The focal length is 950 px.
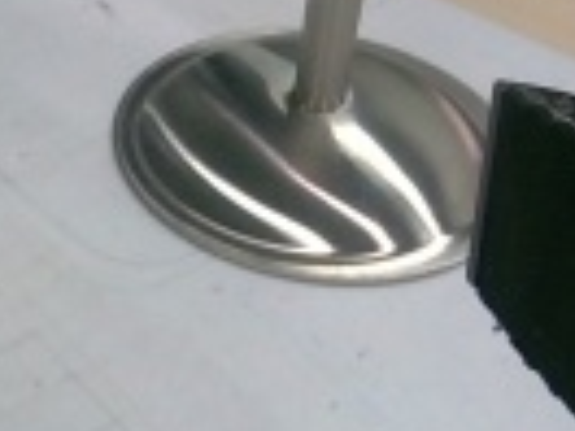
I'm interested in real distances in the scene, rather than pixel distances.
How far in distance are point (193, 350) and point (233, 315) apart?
0.02m

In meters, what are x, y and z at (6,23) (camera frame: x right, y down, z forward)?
(-0.124, -0.085, 0.402)

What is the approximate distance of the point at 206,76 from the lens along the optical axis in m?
0.37

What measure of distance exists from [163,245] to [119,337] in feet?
0.14

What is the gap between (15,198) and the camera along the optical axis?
12.53 inches

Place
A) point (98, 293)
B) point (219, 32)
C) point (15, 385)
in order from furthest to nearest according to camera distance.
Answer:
point (219, 32)
point (98, 293)
point (15, 385)

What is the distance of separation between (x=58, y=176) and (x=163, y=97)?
0.06 metres

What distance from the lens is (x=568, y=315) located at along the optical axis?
0.323 ft

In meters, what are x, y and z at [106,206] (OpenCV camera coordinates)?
(-0.062, -0.003, 0.322)

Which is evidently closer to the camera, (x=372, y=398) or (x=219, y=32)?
(x=372, y=398)

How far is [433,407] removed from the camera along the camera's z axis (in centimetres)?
28.0

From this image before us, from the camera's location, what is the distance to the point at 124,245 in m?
0.31

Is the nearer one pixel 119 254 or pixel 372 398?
pixel 372 398

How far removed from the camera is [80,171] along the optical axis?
33.3cm

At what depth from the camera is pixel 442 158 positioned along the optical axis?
1.151ft

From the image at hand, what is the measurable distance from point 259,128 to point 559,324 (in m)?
0.25

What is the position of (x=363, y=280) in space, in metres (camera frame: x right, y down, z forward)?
(0.021, 0.019, 0.310)

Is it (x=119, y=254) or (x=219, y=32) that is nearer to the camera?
(x=119, y=254)

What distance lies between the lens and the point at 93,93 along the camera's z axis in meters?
0.37

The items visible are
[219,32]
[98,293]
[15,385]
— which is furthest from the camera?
[219,32]

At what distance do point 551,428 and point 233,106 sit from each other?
0.15 meters

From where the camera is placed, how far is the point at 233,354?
0.925 ft
